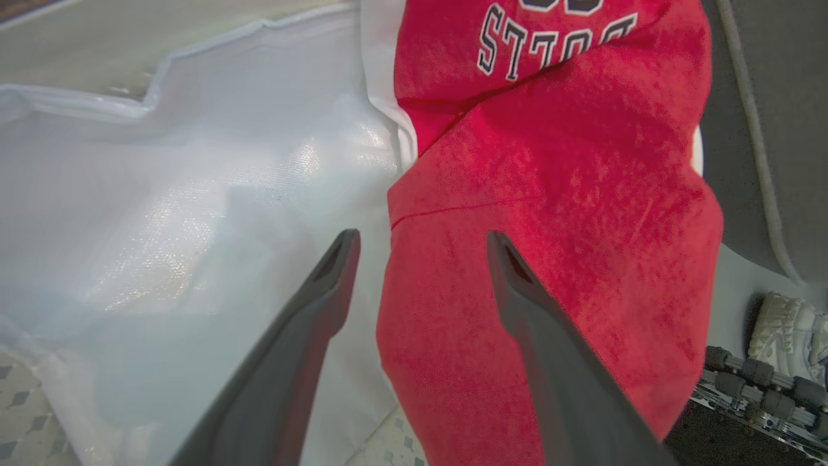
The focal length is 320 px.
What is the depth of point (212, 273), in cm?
16.8
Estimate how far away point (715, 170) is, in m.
0.30
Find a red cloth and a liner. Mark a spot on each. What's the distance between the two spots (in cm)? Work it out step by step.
Red cloth: pixel (550, 227), depth ≈ 15.2 cm
Liner: pixel (193, 193), depth ≈ 15.9 cm
Offset in the image plane ≈ 17.9 cm
Depth offset = 15.9 − 15.2 = 0.7 cm
Total distance = √(offset in the image plane² + depth offset²) = √(17.9² + 0.7²) = 17.9 cm
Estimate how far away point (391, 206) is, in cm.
17.0
